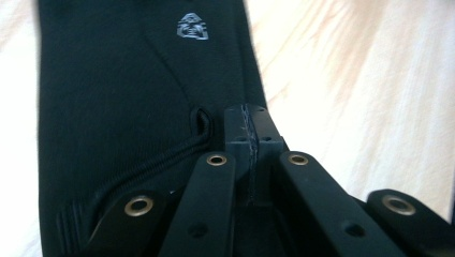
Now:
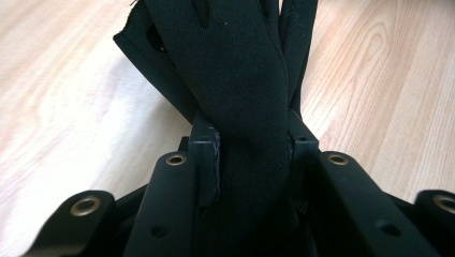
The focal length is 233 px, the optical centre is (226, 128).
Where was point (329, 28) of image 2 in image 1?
out of view
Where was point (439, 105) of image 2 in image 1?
[410, 67]
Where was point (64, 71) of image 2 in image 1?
out of view
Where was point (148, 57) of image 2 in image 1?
moved
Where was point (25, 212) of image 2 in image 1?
out of view
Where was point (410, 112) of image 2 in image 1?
[379, 73]
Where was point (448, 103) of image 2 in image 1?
[419, 66]
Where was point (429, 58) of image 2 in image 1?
[399, 20]
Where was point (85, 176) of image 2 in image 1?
out of view
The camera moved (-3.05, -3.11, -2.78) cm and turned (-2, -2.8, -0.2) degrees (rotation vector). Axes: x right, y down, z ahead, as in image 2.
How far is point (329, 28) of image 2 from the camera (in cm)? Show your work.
In image 1: out of view, so can't triangulate
Estimated depth ≈ 19.5 cm
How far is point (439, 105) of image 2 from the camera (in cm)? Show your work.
In image 1: (410, 67)
Lens distortion: small
With the camera's turn undone = (410, 67) rotated by (2, 2.8, 0.2) degrees = (432, 56)
Shift in y = 56 − 105 = -49 px
Pixels from centre = 56 − 128 = -72 px
Depth = (focal length × move down − pixels from centre × move ahead) ÷ shift = (233 × (-3.11) − (-72) × (-2.78)) ÷ (-49) = (-724.63 − 200.16) ÷ (-49) = -924.79 ÷ (-49) = 18.9 cm
